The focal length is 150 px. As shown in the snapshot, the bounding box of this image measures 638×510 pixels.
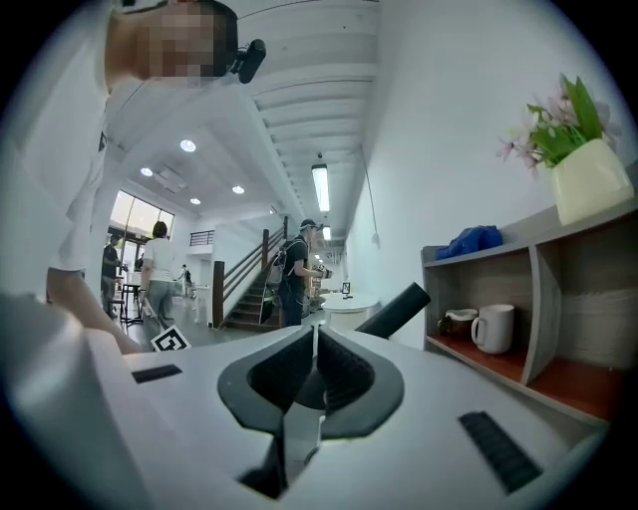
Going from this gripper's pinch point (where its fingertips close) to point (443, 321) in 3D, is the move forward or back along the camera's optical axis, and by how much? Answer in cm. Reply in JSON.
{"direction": "forward", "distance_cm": 19.8}

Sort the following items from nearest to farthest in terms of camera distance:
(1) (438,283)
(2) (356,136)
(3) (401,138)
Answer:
(1) (438,283) < (3) (401,138) < (2) (356,136)

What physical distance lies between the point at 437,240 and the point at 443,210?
12.4 cm

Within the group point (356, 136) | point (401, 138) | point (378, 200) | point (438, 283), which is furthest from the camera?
point (356, 136)

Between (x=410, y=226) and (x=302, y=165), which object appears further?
(x=302, y=165)

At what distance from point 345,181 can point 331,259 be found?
6.913ft

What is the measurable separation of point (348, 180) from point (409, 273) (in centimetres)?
197.5

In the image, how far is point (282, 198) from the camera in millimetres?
2492

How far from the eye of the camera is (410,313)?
0.201 m

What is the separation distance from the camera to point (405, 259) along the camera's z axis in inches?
32.77

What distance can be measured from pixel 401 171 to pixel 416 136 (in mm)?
244

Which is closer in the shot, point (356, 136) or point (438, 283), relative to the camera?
point (438, 283)

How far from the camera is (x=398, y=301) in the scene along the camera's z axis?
8.34 inches

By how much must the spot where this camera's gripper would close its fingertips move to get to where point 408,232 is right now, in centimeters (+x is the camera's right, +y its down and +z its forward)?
(51.3, -16.9, 67.6)

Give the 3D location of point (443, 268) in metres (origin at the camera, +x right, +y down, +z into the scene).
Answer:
(0.368, 0.046, 0.373)

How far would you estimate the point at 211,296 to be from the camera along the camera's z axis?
7.902 ft

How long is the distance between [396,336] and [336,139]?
2052 mm

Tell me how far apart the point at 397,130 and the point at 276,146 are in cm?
146.7

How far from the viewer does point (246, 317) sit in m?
2.765

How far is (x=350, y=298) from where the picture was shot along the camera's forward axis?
1458mm

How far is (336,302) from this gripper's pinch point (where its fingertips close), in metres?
1.255

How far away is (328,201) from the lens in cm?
237.1

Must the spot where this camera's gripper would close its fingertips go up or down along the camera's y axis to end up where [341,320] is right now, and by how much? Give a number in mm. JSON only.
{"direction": "down", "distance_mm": 435}

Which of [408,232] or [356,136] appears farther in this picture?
[356,136]

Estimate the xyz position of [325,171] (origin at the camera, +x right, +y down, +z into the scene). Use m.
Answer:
(0.071, -0.966, 1.662)

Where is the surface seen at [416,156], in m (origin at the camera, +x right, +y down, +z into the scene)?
(0.470, -0.468, 0.584)

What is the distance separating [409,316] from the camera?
0.664 ft
